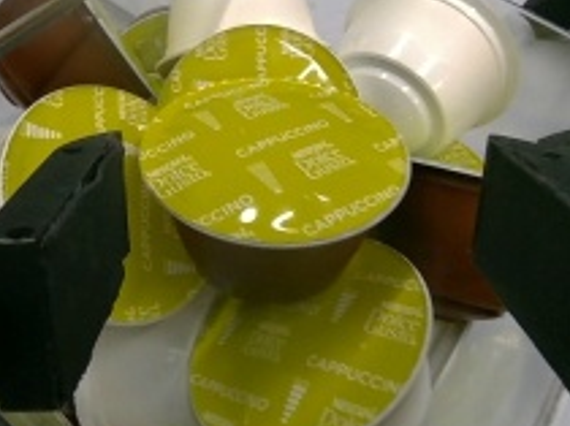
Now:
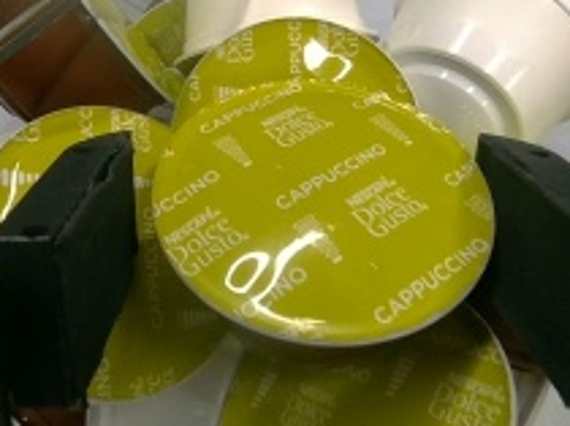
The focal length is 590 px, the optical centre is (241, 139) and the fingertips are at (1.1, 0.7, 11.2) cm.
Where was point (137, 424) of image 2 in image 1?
[125, 364]
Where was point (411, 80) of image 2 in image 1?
[356, 79]
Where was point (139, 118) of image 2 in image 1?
[132, 99]
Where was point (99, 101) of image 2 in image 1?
[100, 82]
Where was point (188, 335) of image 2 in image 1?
[170, 279]
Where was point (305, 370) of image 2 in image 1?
[265, 309]
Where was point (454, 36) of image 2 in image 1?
[393, 45]
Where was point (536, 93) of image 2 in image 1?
[457, 93]
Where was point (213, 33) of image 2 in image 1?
[192, 38]
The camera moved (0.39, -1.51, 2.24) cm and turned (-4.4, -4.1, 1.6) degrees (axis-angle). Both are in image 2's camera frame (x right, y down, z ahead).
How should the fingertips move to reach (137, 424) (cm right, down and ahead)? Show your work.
Match in image 1: (125, 364)
Lens distortion: small
With the camera's turn undone = (125, 364) rotated by (4.4, 4.1, -1.6) degrees = (176, 314)
Shift in y = 314 - 424 = -110 px
Pixels from centre = 314 - 139 = 175 px
Depth = (focal length × move down - pixels from centre × move ahead) / shift = (590 × (-1.51) - 175 × 2.24) / (-110) = (-890.9 - 392) / (-110) = -1282.9 / (-110) = 11.7 cm
Right of the camera = (x - centre x) × depth / focal length = (137 - 241) × 11.7 / 590 = -2.1 cm
Down from the camera = (y - centre y) × depth / focal length = (424 - 139) × 11.7 / 590 = 5.7 cm
From the fingertips = (right, down, depth) - fingertips = (-2.1, 5.7, 11.7) - (1.1, 0.7, 11.2) = (-3.2, 5.0, 0.5) cm
Between the fingers? no
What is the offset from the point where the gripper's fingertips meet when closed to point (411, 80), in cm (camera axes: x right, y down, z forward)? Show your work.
Match in image 1: (356, 79)
Lens distortion: small
With the camera's turn undone = (356, 79) rotated by (4.4, 4.1, -1.6) degrees = (400, 27)
Shift in y = 27 - 80 = -53 px
Pixels from centre = 27 - 139 = -112 px
Depth = (focal length × move down - pixels from centre × move ahead) / shift = (590 × (-1.51) - (-112) × 2.24) / (-53) = (-890.9 - (-250.88)) / (-53) = -640.02 / (-53) = 12.1 cm
Right of the camera = (x - centre x) × depth / focal length = (411 - 241) × 12.1 / 590 = 3.5 cm
Down from the camera = (y - centre y) × depth / focal length = (80 - 139) × 12.1 / 590 = -1.2 cm
From the fingertips = (right, down, depth) - fingertips = (3.5, -1.2, 12.1) - (1.1, 0.7, 11.2) = (2.4, -1.9, 0.9) cm
Between the fingers? maybe
